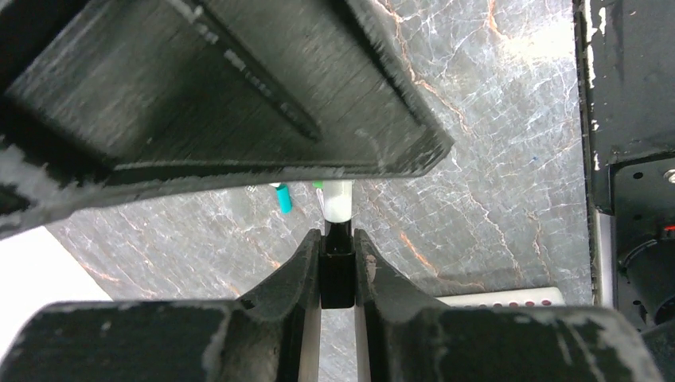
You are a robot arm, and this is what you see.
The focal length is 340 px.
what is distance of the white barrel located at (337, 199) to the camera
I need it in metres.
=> Approx. 0.11 metres.
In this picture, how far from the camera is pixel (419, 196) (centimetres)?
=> Approx. 33 centimetres.
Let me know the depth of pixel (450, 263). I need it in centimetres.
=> Approx. 36 centimetres.
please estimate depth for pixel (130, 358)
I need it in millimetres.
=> Approx. 32 millimetres.
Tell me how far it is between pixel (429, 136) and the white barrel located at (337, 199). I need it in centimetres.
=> Approx. 4 centimetres.
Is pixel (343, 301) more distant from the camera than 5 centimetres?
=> Yes.
